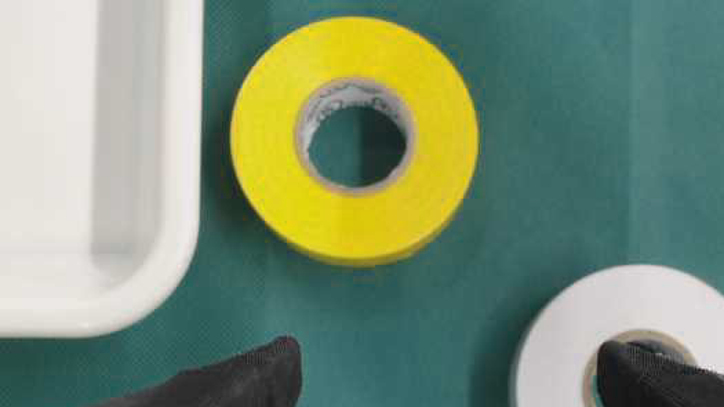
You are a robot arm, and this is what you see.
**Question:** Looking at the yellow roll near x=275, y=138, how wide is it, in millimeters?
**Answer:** 75 millimeters

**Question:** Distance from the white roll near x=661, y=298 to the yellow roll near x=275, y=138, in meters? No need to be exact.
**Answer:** 0.12 meters

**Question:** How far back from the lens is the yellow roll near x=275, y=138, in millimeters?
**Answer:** 260 millimeters

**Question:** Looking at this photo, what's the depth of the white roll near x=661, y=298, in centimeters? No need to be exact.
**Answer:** 26 centimeters

